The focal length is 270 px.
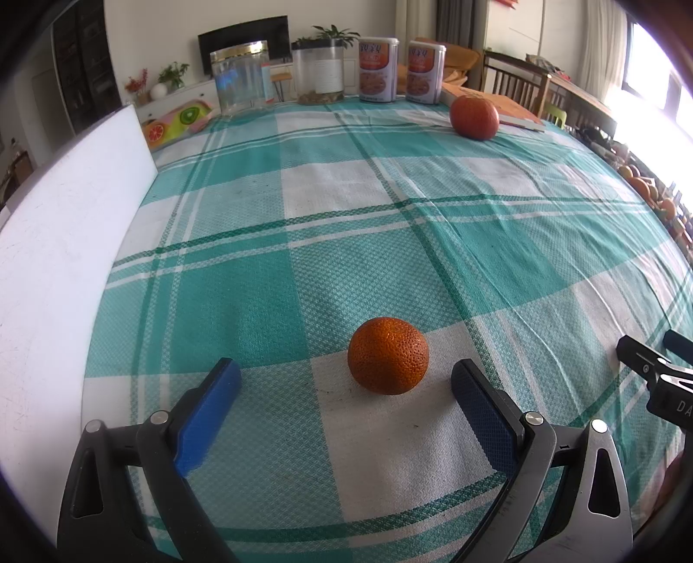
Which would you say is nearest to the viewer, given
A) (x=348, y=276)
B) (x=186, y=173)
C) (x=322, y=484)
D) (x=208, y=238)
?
(x=322, y=484)

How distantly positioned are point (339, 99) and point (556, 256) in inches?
15.51

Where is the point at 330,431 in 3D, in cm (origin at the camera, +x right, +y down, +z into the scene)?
(-0.5, 5.9, 9.8)

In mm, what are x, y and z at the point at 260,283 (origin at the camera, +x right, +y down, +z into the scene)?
(-46, -2, 143)

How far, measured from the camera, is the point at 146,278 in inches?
5.82

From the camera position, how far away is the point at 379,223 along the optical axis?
17.1cm

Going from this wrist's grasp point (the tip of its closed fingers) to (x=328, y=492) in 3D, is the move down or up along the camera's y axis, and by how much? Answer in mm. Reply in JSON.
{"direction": "down", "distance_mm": 46}

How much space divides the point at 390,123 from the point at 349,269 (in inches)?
10.08

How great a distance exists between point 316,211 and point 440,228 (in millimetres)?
85

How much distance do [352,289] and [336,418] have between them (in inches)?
2.60

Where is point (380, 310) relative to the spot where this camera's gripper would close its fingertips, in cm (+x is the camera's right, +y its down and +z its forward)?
(1.9, -2.3, 0.2)

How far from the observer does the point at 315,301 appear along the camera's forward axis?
0.446 ft

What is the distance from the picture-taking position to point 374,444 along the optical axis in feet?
0.307

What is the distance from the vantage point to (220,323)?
0.128 m

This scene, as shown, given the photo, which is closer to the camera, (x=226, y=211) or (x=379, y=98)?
(x=226, y=211)

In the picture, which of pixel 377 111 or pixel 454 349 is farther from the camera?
pixel 377 111

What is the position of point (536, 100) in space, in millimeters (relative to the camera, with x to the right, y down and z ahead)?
(1350, -1295, 1140)

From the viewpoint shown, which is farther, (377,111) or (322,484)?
(377,111)

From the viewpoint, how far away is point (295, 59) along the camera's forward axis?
30.6cm

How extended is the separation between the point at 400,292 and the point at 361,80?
40.0cm

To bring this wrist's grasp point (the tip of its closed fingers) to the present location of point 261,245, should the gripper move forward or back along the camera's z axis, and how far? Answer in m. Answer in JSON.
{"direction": "forward", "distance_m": 0.031}

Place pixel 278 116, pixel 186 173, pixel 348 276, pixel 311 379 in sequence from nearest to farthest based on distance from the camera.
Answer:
1. pixel 311 379
2. pixel 348 276
3. pixel 186 173
4. pixel 278 116

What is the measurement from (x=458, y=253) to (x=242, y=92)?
39.0cm

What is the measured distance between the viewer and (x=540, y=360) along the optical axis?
4.29 inches

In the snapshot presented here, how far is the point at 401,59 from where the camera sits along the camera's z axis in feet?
1.182

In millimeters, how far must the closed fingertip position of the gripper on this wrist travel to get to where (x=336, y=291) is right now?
34

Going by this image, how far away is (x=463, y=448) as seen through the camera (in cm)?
8.9
